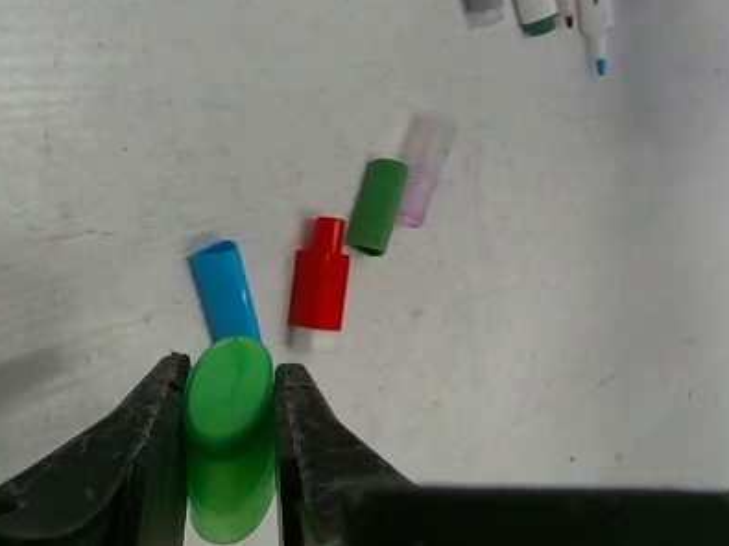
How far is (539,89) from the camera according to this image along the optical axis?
0.316 m

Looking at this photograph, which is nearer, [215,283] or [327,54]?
[215,283]

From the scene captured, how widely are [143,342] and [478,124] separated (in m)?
0.162

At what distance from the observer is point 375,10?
9.34 inches

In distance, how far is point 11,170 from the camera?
0.153 meters

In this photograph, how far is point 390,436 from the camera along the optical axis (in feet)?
0.862

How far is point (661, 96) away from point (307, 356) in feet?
0.912

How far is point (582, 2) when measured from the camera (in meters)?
0.330

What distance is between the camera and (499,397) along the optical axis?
31.5 centimetres

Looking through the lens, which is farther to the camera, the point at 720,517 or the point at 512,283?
the point at 512,283

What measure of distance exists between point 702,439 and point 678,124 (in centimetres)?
21.7

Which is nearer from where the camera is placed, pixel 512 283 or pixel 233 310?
pixel 233 310

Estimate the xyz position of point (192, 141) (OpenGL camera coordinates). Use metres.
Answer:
(-0.045, 0.035, -0.188)

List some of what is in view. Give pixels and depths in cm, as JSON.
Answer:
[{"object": "green cap", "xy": [229, 486], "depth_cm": 11.0}]

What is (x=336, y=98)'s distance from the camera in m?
0.227

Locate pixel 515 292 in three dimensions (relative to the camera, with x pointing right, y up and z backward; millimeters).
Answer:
(62, -8, -317)

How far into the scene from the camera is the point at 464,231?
0.936 feet
